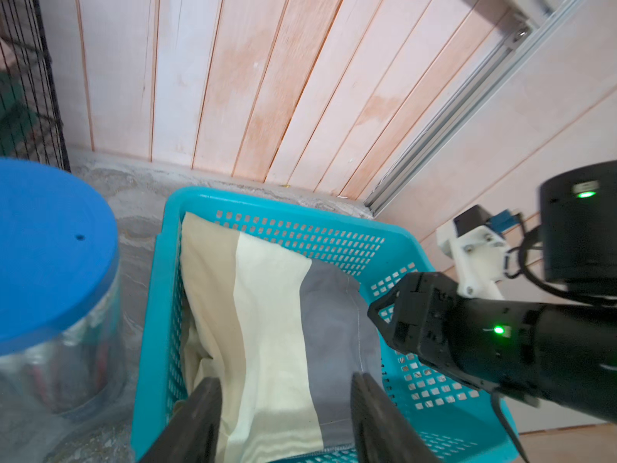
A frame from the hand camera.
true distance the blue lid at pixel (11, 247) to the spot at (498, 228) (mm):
313
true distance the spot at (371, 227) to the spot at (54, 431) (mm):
373
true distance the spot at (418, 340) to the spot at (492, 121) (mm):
416
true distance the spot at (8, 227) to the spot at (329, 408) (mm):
310
